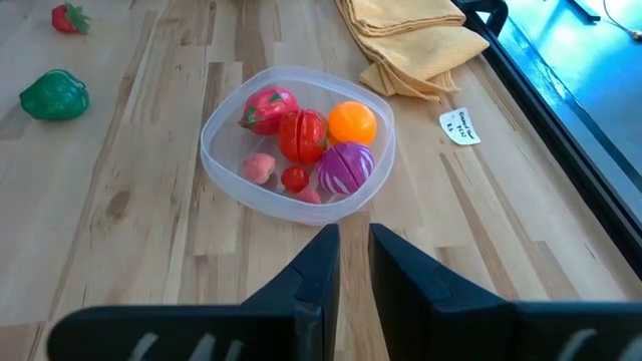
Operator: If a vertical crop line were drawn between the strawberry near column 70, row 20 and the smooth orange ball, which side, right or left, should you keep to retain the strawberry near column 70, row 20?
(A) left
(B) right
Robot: A
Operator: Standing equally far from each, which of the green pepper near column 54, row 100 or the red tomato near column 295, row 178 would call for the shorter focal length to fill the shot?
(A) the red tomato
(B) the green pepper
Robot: B
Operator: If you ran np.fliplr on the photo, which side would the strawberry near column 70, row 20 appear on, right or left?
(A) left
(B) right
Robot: B
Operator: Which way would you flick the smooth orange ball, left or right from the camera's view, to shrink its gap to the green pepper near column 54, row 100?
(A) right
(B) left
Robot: B
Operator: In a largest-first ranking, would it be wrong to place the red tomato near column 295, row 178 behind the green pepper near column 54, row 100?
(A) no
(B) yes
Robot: A
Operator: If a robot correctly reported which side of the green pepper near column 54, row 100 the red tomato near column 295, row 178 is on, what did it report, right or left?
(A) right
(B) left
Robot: A
